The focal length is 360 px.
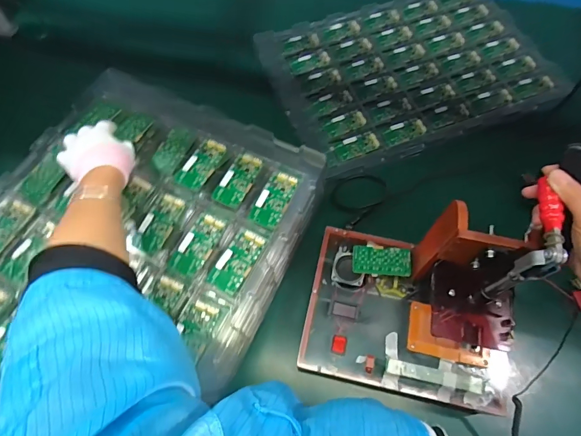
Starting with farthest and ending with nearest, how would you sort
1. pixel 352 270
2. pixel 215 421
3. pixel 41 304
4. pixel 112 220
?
pixel 352 270 → pixel 112 220 → pixel 41 304 → pixel 215 421

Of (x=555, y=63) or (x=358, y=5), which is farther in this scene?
(x=358, y=5)

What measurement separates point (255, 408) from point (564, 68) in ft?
3.335

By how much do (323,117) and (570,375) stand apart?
0.666 meters

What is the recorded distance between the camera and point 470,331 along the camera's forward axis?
55.8cm

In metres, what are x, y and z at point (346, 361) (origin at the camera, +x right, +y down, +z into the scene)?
(0.090, 0.225, 0.576)

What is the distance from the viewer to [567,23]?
0.809m

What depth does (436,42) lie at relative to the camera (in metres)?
0.884

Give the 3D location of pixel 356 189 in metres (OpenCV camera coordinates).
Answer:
(0.136, -0.058, 0.739)

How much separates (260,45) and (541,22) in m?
0.690

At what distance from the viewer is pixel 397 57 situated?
0.883 m

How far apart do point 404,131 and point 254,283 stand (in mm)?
491

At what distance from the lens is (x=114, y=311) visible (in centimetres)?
29.4

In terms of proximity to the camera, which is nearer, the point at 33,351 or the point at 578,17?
the point at 33,351

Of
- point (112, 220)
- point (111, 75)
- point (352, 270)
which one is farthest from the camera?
point (111, 75)

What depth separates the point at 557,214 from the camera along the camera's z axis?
0.338m

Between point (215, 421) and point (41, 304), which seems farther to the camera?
point (41, 304)

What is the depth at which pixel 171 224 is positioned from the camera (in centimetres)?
57.2

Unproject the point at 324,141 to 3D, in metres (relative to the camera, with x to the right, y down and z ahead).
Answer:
(0.078, -0.170, 0.803)

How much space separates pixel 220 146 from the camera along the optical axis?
621mm

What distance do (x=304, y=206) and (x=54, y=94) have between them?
87.3 centimetres

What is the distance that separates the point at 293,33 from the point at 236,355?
762mm

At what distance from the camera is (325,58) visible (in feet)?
2.906
